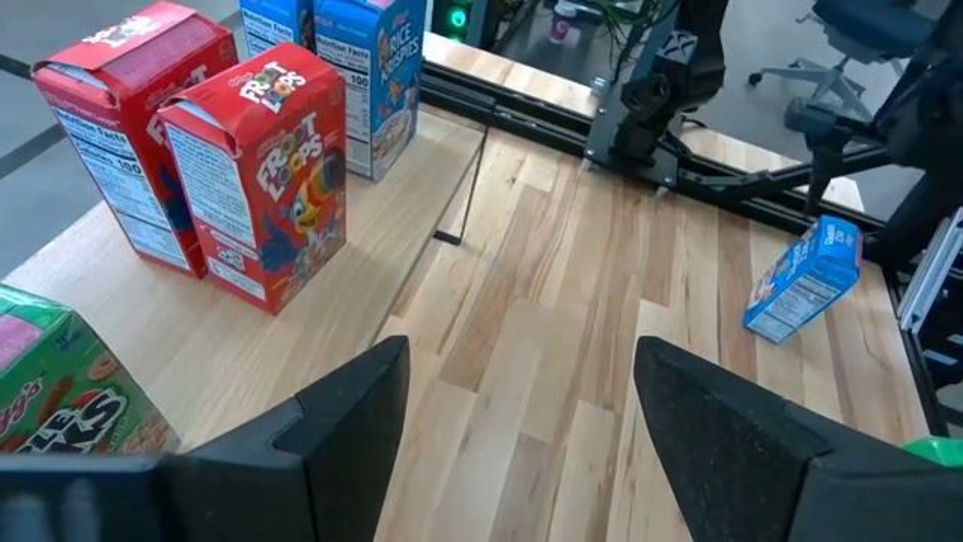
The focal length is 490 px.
Suppose the green box at pixel (78, 408) gets bumped rightward in the photo. Does that move it toward the centre? -> yes
Left or right: which direction should I push the green box at pixel (78, 408) to close its gap with the photo's centre line? -> right
